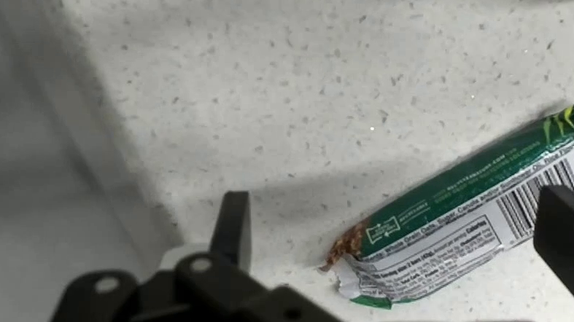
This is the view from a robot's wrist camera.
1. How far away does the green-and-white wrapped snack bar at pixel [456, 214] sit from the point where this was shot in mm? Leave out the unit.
215
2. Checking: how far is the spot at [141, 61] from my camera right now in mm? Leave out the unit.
197
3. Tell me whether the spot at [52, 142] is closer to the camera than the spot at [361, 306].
Yes.
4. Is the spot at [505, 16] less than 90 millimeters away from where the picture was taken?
No.
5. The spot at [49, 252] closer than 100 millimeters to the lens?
No.
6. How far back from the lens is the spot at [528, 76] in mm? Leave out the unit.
213
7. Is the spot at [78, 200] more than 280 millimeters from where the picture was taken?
No.
